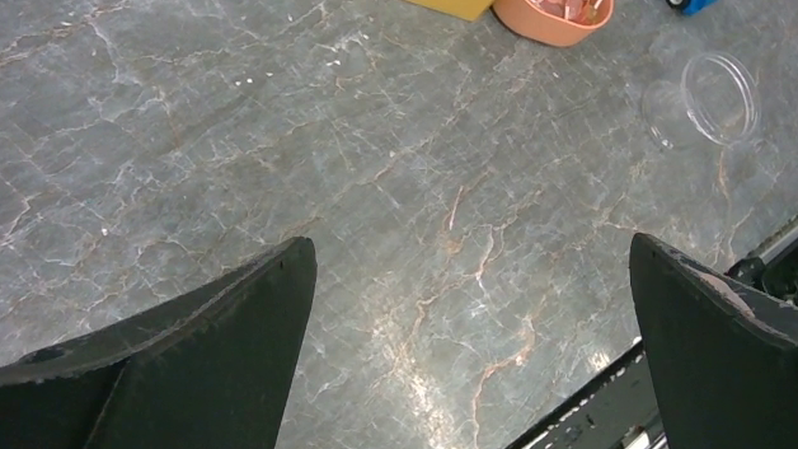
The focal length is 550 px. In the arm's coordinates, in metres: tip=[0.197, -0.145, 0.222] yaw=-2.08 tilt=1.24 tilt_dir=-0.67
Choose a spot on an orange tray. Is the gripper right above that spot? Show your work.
Orange tray: pixel (529, 22)
Where the gripper would land: (323, 309)
Error right in the image ~ 0.138 m
Error up in the image ~ 0.225 m
Image right, in the arm's axes = (cos(yaw), sin(yaw)) = (cos(-2.08), sin(-2.08)) = (-0.487, -0.873)
Image up, in the arm's axes = (-sin(yaw), cos(yaw)) = (0.873, -0.487)
Move = error right * image right + error up * image up = 0.138 * (-0.487, -0.873) + 0.225 * (0.873, -0.487) = (0.129, -0.230) m
Goal = tip + move = (0.197, -0.145) + (0.129, -0.230) = (0.326, -0.375) m
Distance to move = sqrt(0.129**2 + (-0.230)**2) = 0.264 m
Lined up (within 0.02 m)? 0.264 >= 0.02, so no
